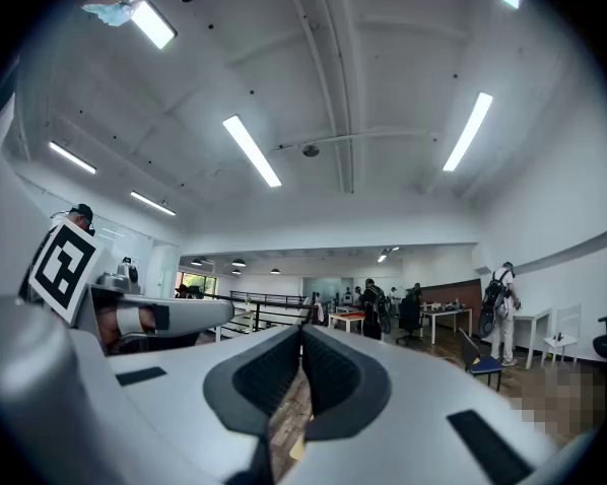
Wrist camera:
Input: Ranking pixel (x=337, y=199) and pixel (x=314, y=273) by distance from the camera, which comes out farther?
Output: pixel (x=314, y=273)
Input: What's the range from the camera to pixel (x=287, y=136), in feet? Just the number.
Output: 7.7
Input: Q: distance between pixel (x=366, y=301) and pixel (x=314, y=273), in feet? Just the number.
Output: 10.9
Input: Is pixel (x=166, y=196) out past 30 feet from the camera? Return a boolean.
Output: false
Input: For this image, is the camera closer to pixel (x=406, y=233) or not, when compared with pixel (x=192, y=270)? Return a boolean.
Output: true
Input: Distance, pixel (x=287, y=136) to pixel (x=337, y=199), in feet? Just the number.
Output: 5.7
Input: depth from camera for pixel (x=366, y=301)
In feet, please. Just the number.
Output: 10.3
